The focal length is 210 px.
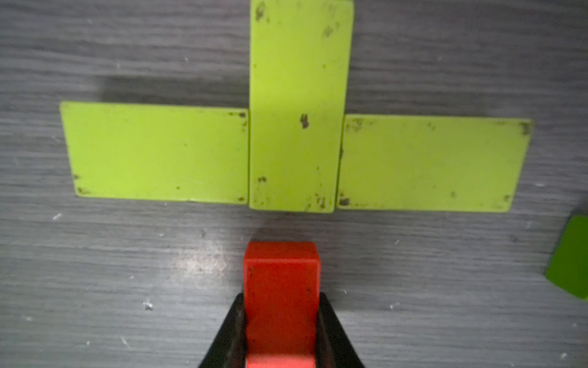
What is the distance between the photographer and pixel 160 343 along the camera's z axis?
10.3 centimetres

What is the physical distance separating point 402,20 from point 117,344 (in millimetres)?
179

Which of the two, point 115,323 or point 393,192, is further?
point 115,323

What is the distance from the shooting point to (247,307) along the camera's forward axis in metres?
0.076

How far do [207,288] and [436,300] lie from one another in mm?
105

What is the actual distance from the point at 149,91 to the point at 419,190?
10.1 centimetres

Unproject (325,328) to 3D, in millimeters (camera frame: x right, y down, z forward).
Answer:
(15, 46, 71)

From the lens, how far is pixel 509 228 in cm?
8.5

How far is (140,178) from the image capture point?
0.228ft

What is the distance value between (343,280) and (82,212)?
0.116 metres

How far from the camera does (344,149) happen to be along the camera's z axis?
6.7cm

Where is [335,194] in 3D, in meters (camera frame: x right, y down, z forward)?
(0.018, 0.003, 0.071)

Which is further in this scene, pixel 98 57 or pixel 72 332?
pixel 72 332

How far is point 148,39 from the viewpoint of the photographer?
0.072 meters

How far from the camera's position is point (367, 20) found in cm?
6.8

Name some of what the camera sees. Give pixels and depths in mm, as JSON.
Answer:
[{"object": "red block", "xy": [282, 270], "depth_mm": 75}]

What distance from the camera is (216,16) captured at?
0.070 meters
